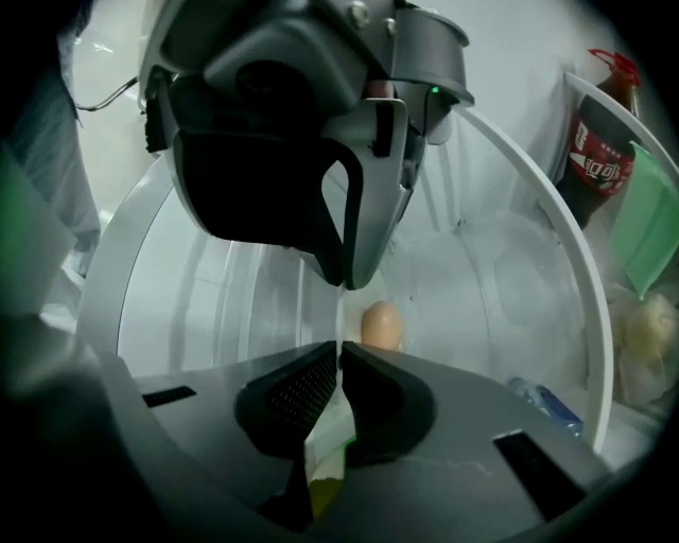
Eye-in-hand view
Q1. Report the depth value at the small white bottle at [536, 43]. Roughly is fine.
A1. There isn't a small white bottle in this view.

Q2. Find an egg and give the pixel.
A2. [382, 325]

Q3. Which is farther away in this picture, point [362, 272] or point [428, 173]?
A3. point [428, 173]

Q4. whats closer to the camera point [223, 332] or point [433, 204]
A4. point [223, 332]

